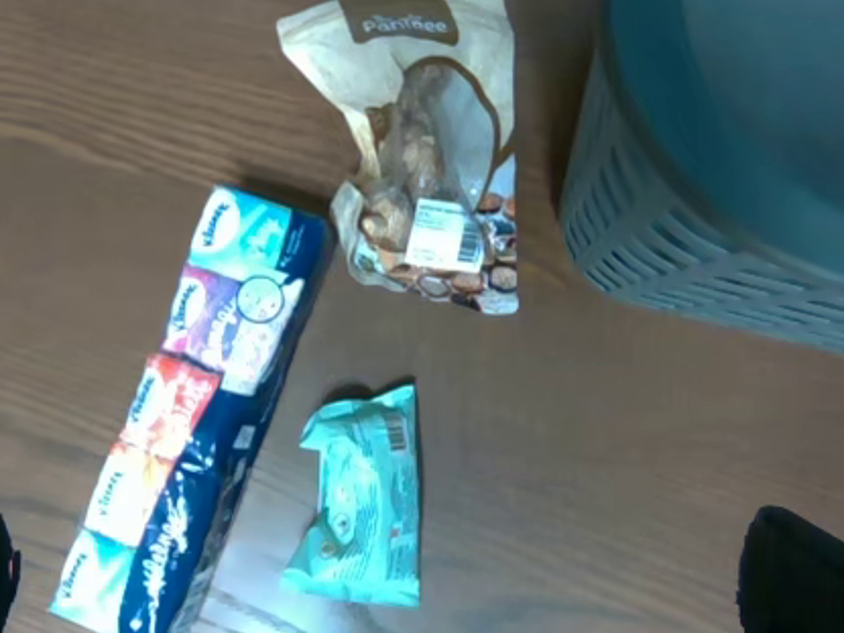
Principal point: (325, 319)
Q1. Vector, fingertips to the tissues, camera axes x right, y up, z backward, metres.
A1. (-0.076, -0.030, -0.273)

